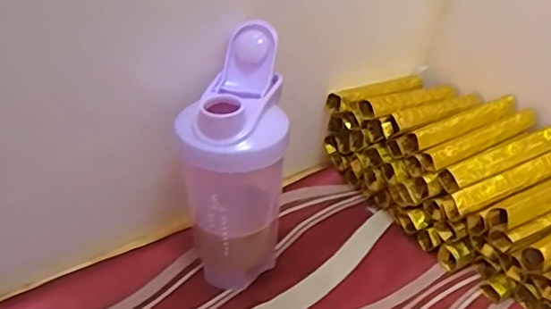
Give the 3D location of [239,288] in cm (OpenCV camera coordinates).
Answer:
(-3.1, 11.5, 47.2)

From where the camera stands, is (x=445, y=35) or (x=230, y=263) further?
(x=445, y=35)

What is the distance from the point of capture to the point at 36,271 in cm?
47.5

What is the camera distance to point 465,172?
475mm

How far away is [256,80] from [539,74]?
356 mm

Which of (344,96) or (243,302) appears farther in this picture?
(344,96)

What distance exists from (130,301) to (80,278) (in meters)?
0.051

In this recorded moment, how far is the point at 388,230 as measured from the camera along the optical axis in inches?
21.17

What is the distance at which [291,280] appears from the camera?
480 mm

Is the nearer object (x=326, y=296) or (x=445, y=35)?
(x=326, y=296)

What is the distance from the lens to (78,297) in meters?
0.450

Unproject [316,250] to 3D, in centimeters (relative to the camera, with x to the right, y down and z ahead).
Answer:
(3.8, 9.0, 51.4)

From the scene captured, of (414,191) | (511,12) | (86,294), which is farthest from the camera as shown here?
(511,12)

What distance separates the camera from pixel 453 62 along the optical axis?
628 millimetres

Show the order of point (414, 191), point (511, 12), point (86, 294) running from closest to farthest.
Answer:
1. point (86, 294)
2. point (414, 191)
3. point (511, 12)

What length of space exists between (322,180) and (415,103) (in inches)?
4.97

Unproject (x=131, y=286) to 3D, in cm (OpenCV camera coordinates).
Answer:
(-12.2, 11.2, 46.5)

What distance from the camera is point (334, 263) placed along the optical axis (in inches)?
19.61

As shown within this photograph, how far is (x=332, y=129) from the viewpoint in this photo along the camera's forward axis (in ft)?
1.933

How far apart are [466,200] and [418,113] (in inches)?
4.19

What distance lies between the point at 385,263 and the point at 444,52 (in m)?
0.265

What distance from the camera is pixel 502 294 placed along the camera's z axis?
0.457 meters

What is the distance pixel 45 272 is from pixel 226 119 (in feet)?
0.756
